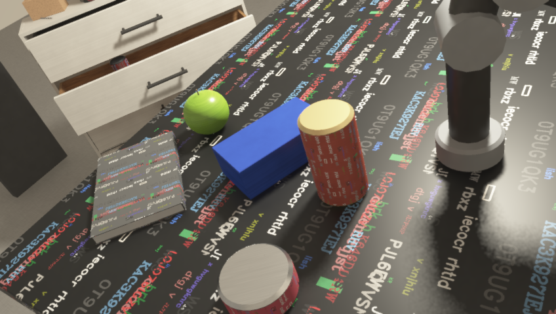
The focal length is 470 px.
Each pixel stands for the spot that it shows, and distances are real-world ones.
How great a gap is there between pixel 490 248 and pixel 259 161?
0.957 feet

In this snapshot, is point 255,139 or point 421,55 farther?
point 421,55

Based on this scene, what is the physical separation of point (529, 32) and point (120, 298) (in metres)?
0.74

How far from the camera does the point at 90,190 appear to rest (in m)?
0.76

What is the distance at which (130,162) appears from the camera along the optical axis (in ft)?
2.49

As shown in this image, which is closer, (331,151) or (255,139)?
(331,151)

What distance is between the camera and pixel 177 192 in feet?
2.19

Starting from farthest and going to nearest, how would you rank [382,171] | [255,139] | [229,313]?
[255,139], [382,171], [229,313]

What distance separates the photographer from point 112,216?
0.66 metres

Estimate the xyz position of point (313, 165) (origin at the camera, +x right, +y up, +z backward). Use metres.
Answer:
(0.042, -0.010, -0.553)

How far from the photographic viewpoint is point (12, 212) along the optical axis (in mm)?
2043

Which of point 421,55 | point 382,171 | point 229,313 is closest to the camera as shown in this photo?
point 229,313

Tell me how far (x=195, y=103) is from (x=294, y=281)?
0.37 metres

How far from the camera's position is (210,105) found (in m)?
0.74

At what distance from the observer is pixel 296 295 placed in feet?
1.62

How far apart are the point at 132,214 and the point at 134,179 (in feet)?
0.26

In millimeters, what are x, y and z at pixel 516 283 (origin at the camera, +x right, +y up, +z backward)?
(229, -121, -447)

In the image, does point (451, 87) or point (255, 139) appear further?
point (255, 139)

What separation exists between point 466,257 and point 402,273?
0.222ft

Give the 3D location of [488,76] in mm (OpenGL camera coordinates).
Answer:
(230, 88, -509)

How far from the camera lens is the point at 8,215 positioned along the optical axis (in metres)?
2.04

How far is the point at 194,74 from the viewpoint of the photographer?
1.46 metres

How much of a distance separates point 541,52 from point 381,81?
0.24 meters
